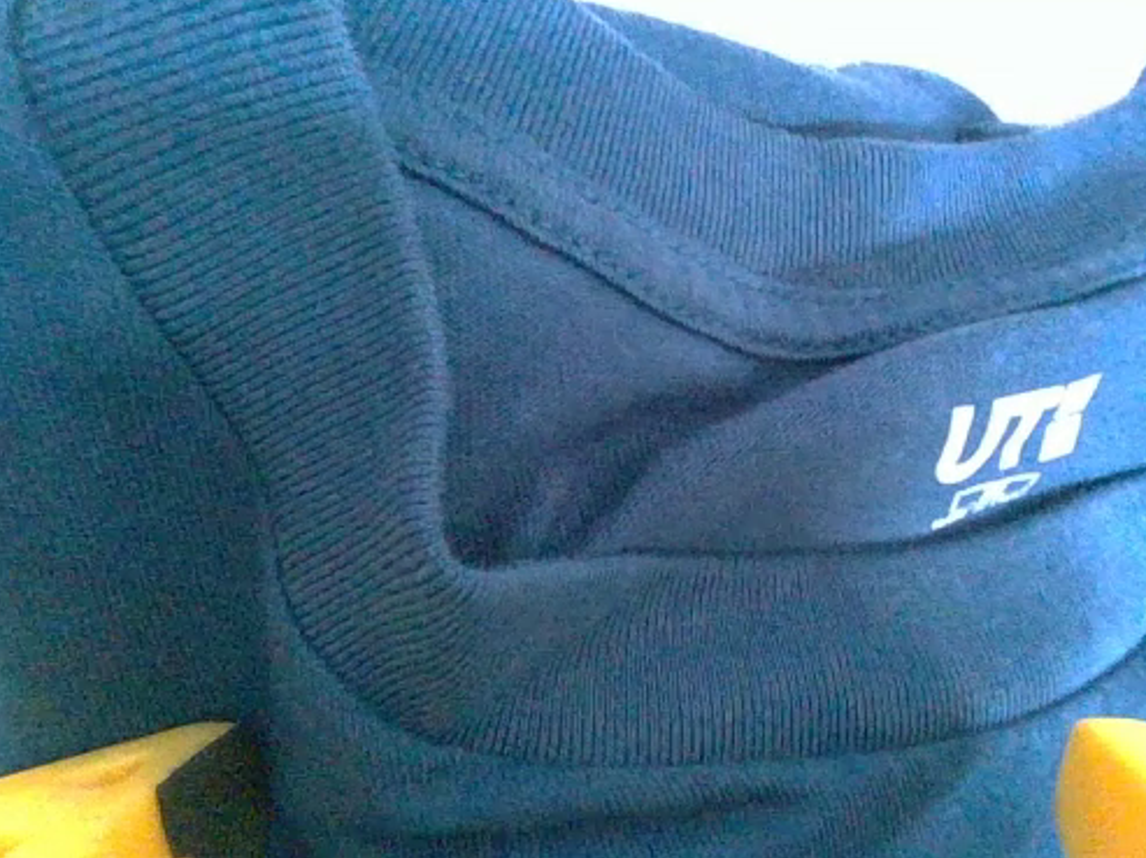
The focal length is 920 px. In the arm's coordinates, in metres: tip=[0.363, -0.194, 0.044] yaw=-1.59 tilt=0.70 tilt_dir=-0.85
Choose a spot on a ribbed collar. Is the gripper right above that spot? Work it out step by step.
Ribbed collar: at (665, 642)
Spot straight below the gripper: (658, 769)
Gap right in the picture ~ 0.002 m
Gap up in the picture ~ 0.012 m
Picture right, in the arm's axes = (cos(yaw), sin(yaw)) = (cos(-1.59), sin(-1.59)) = (-0.019, -1.000)
Picture up, in the arm's axes = (-sin(yaw), cos(yaw)) = (1.000, -0.019)
Move = gap right * picture right + gap up * picture up = 0.002 * (-0.019, -1.000) + 0.012 * (1.000, -0.019) = (0.012, -0.002) m
New position = tip + move = (0.363, -0.194) + (0.012, -0.002) = (0.375, -0.196) m
Length of the move = sqrt(0.012**2 + (-0.002)**2) = 0.012 m
Lined up (within 0.02 m)? 0.012 < 0.02, so yes
